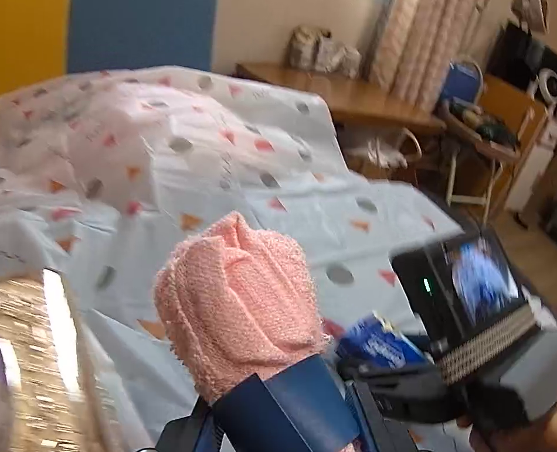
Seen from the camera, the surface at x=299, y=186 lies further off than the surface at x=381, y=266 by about 0.112 meters.
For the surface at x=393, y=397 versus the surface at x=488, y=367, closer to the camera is the surface at x=488, y=367.
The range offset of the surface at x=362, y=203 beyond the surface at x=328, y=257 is 0.116 meters.
